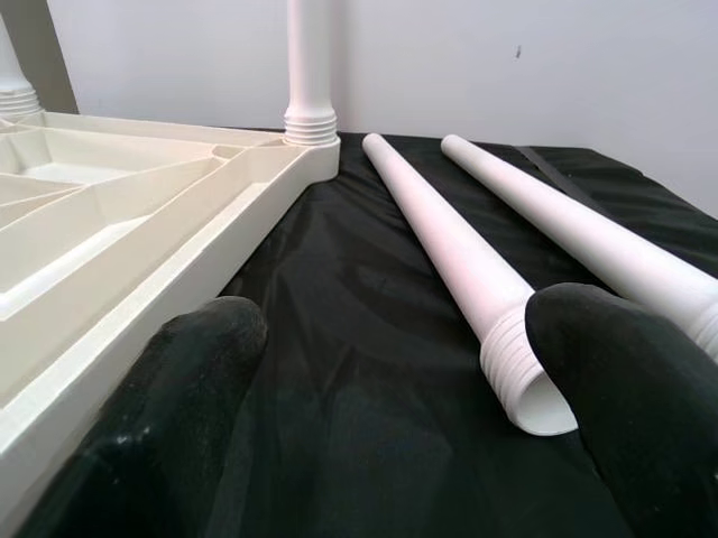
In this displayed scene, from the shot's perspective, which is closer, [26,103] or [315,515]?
[315,515]

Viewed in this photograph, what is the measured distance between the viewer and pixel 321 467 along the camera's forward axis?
17.0 centimetres

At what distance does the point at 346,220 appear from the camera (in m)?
0.39

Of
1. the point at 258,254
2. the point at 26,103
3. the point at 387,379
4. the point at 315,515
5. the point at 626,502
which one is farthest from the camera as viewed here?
the point at 26,103

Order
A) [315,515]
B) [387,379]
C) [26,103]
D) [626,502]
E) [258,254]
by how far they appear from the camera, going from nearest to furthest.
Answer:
[626,502] < [315,515] < [387,379] < [258,254] < [26,103]

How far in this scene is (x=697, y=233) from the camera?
0.39 metres

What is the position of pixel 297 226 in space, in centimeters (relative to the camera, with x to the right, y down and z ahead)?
(-5.0, -2.8, 36.7)

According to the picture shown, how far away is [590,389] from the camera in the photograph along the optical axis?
7.8 centimetres

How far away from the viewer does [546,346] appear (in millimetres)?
92

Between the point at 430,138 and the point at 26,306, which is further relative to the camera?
the point at 430,138

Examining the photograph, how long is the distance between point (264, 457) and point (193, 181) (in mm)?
272

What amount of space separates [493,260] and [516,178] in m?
0.17

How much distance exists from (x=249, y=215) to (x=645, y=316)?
0.819 ft

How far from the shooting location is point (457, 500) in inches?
6.35

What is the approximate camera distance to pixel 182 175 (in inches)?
14.78

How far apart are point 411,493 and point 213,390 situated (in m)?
0.12

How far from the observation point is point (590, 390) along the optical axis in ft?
0.26

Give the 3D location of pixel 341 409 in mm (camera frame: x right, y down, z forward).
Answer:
(-8, 64, 196)

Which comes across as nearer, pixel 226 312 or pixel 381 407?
pixel 226 312

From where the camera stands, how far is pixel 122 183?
1.122ft

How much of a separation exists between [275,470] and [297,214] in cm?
25.0

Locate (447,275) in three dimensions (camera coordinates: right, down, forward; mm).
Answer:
(49, 7, 257)
